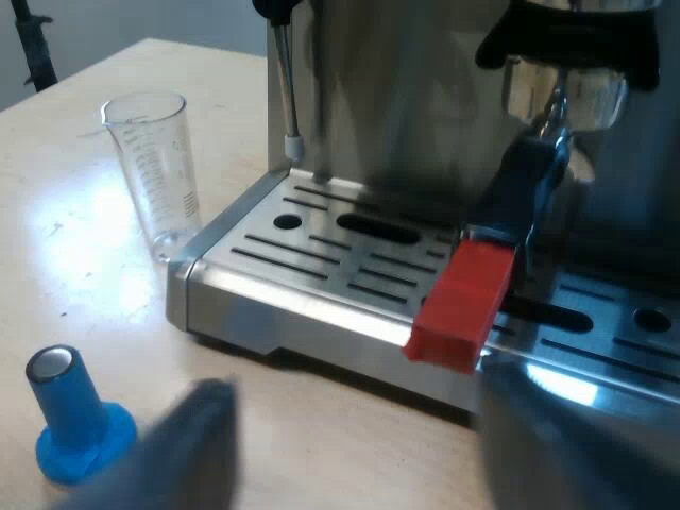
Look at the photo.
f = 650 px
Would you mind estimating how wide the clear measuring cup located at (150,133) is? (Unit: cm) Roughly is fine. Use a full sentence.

The span of the clear measuring cup located at (150,133) from edge to edge is 4 cm.

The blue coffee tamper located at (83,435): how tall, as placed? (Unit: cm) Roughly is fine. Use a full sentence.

The blue coffee tamper located at (83,435) stands 7 cm high.

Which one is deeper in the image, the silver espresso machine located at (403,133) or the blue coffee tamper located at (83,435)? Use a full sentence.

Checking the blue coffee tamper located at (83,435) against the silver espresso machine located at (403,133), the farther from the camera turns out to be the silver espresso machine.

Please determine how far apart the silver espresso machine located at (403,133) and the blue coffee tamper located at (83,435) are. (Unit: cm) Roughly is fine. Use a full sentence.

The distance of the silver espresso machine located at (403,133) from the blue coffee tamper located at (83,435) is about 25 cm.

